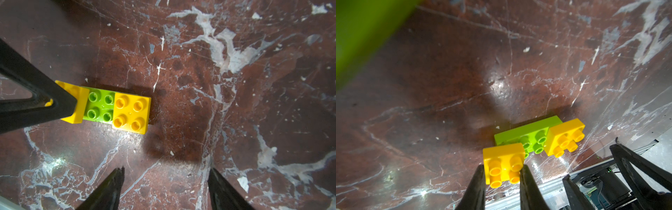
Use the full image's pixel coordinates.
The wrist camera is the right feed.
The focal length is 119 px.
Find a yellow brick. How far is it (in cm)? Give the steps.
Pixel: (504, 161)
Endpoints: (484, 169), (523, 163)
Size in pixels = √((523 - 484)² + (169 - 163)²) = 39 px
True size ≈ 2.8 cm
Depth = focal length · true size / size in pixels = 119 · 2.8 / 39 = 8.5 cm
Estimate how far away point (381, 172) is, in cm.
8.5
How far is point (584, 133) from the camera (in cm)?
16.8
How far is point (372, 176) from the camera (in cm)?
8.4
